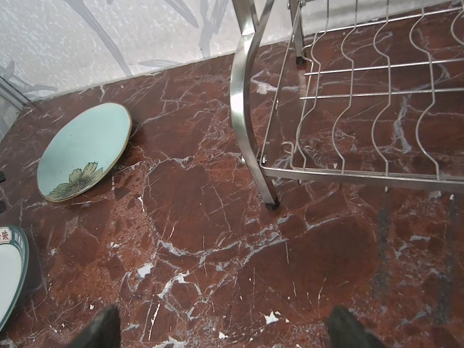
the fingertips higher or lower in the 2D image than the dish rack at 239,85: Lower.
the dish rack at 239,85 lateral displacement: Right 0.6 in.
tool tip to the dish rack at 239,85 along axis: 5.1 in.
